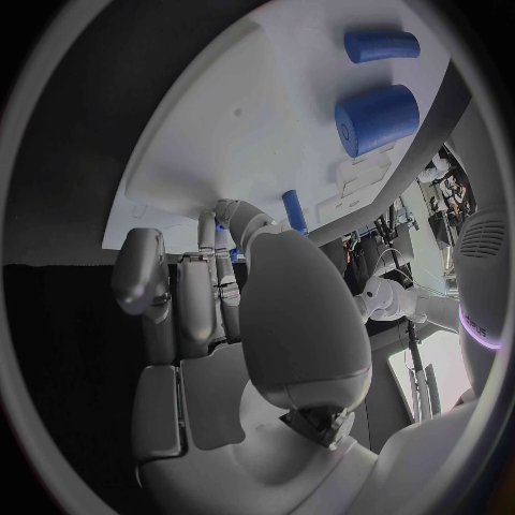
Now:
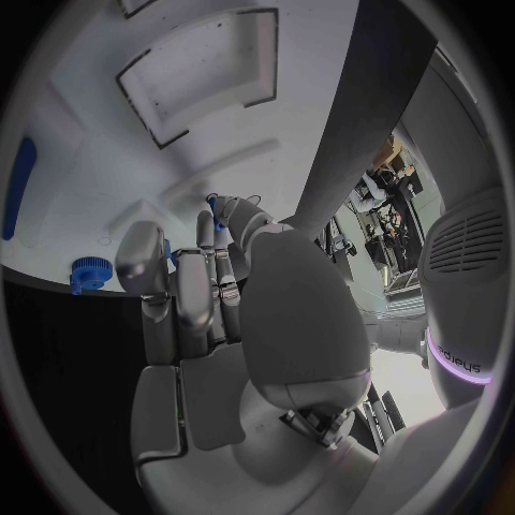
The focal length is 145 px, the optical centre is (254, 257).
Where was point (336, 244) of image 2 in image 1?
[398, 217]
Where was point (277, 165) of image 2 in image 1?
[369, 187]
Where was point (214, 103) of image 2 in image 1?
[361, 184]
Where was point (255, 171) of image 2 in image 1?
[360, 192]
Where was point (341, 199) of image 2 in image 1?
[402, 189]
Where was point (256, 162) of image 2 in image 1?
[361, 189]
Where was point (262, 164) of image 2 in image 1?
[363, 189]
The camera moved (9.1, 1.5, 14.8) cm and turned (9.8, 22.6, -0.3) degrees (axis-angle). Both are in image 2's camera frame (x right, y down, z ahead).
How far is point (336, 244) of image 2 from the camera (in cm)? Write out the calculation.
Same point in image 1: (398, 217)
Lens distortion: too large to triangulate
Depth ≈ 144.5 cm
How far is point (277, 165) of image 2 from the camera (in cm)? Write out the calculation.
Same point in image 1: (369, 187)
Lens distortion: too large to triangulate
Depth ≈ 13.5 cm
